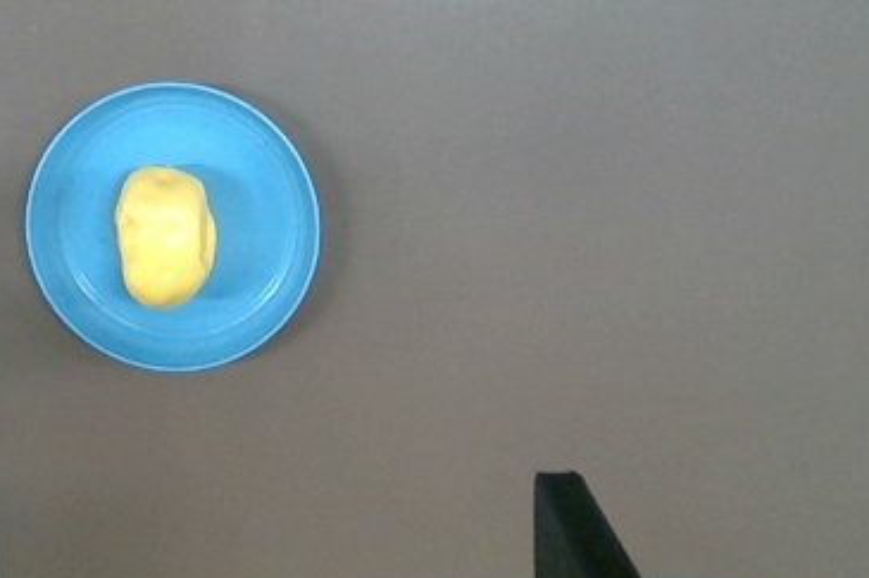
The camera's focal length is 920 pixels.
Measured from the camera, the potato at x=163, y=236 is 58.5 cm away.
The horizontal offset in the image from the tool tip to the potato at x=163, y=236 is 8.8 cm to the left.
